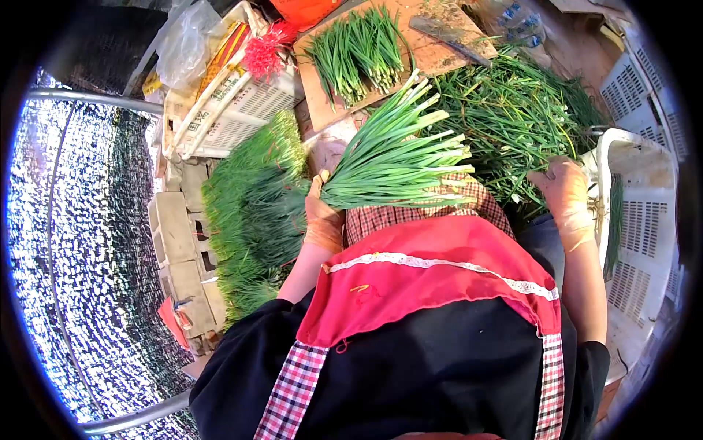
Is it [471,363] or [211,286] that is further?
[211,286]

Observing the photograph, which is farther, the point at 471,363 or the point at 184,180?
the point at 184,180

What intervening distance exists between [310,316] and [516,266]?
0.183 metres

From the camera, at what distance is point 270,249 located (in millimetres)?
951

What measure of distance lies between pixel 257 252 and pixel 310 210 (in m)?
0.749

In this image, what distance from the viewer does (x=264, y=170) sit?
91.3cm

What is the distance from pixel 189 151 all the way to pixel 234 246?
0.538m

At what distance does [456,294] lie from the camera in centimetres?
12.9

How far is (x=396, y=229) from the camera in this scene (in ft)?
0.774

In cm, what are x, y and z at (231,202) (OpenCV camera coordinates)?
(-62.3, -5.7, 104.5)

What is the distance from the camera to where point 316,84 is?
0.584 m

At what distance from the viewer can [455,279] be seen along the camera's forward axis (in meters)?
0.143

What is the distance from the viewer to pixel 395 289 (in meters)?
0.169

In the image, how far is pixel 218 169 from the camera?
41.22 inches

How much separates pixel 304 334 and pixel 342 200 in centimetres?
24.3

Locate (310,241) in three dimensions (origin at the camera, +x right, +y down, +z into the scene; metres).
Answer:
(-0.072, 0.048, 0.389)

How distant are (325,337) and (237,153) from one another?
1.076 metres

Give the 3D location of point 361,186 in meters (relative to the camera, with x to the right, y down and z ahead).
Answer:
(0.014, -0.039, 0.328)

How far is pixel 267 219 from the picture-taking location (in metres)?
0.931

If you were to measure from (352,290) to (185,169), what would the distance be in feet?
4.495
